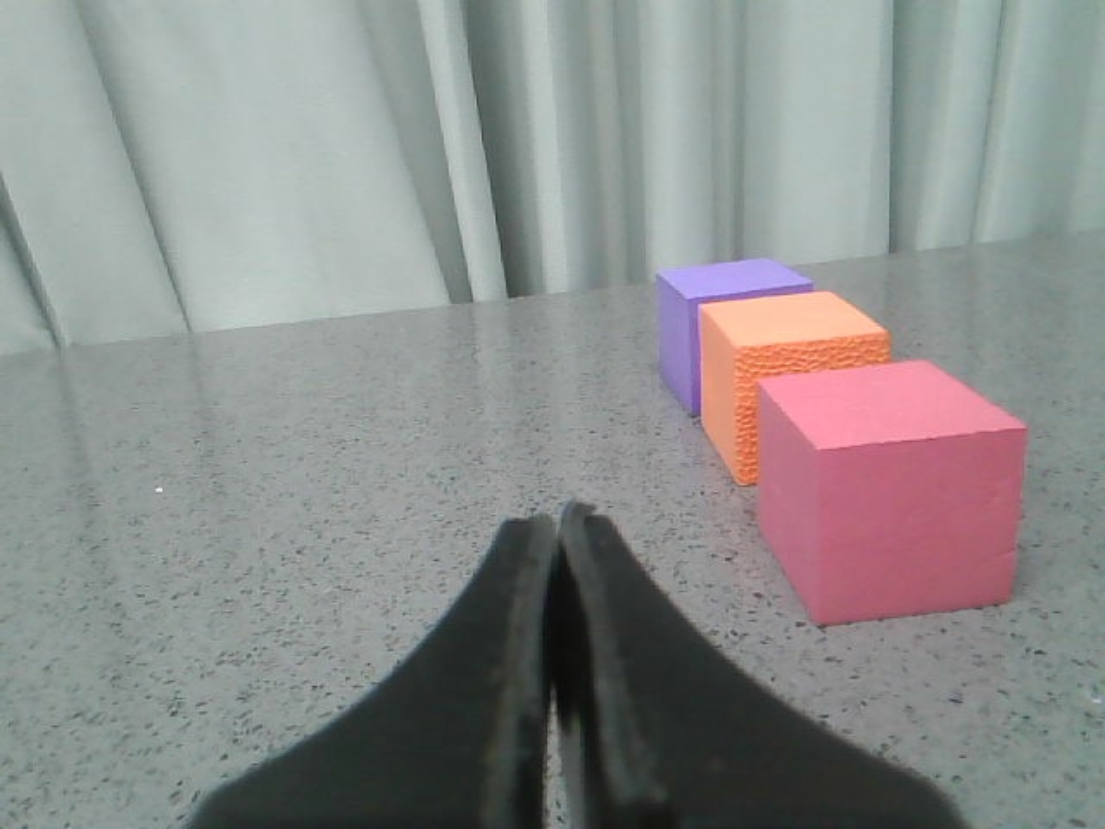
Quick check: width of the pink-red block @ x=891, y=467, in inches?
Close to 3.3 in.

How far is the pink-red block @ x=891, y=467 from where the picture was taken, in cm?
Around 24.0 cm.

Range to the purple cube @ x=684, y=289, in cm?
Estimated at 41.1 cm.

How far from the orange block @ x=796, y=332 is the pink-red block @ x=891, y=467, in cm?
They're about 10.1 cm apart.

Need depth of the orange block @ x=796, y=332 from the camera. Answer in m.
Roughly 0.332 m from the viewpoint.

